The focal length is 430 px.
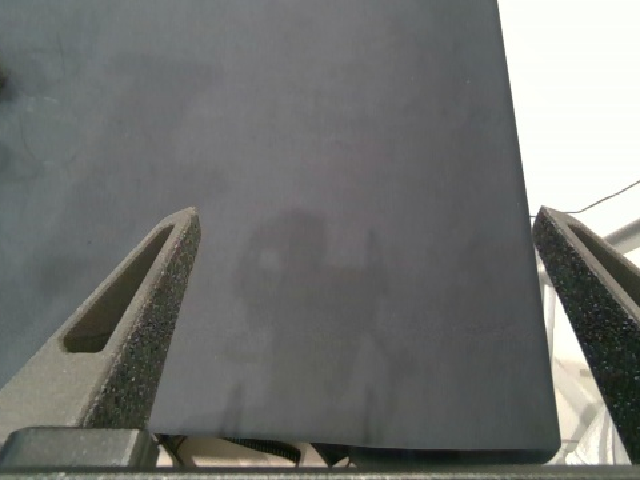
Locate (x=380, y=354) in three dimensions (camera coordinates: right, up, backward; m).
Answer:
(0.052, -0.097, -0.365)

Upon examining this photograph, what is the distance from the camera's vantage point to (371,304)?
0.381m

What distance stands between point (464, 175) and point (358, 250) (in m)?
0.146

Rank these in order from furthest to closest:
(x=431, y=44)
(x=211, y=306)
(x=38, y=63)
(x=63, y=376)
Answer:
(x=431, y=44), (x=38, y=63), (x=211, y=306), (x=63, y=376)

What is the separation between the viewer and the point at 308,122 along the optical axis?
448 millimetres

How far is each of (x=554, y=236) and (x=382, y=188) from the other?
320 millimetres

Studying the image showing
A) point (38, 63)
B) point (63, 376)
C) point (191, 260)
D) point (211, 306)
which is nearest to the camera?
point (63, 376)

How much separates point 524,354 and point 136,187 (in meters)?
0.380

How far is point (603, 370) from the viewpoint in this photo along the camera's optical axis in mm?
91

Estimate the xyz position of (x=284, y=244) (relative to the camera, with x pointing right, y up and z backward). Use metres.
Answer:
(-0.032, -0.004, -0.393)

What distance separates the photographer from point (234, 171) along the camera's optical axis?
415mm

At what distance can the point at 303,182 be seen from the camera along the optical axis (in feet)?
1.377

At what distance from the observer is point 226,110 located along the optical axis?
17.36 inches

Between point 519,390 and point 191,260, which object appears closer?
point 191,260

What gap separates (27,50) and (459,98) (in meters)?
0.458

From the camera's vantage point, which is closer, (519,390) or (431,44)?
(519,390)

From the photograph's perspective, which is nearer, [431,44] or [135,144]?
[135,144]

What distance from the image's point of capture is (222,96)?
0.447 m

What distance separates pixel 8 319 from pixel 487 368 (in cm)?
39.2

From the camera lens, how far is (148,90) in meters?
0.439

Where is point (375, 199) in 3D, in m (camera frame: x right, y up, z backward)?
(0.054, 0.040, -0.422)

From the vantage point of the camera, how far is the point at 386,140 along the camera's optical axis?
0.451 meters

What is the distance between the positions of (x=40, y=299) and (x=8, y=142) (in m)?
0.158
